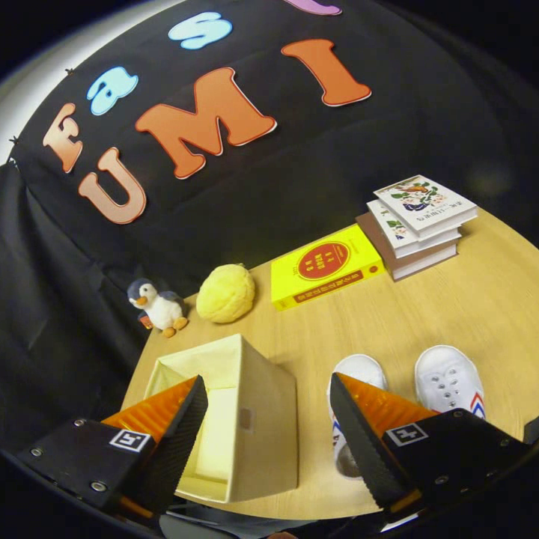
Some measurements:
Operator: Who is nearer to the camera, the toy penguin at 162,304 or the yellow lemon-shaped plush at 228,289? Answer in a sentence.
Robot: The yellow lemon-shaped plush is nearer the lens.
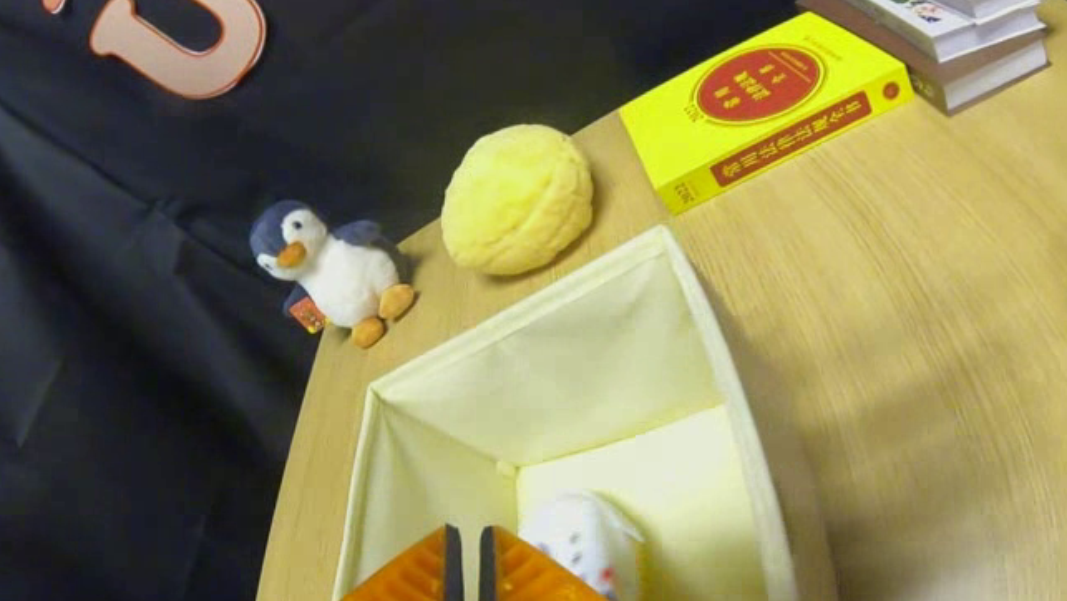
Operator: Who is nearer to the camera, the penguin plush at 342,266 or the yellow book at 792,87? Answer in a sentence.
Robot: The yellow book is nearer the lens.
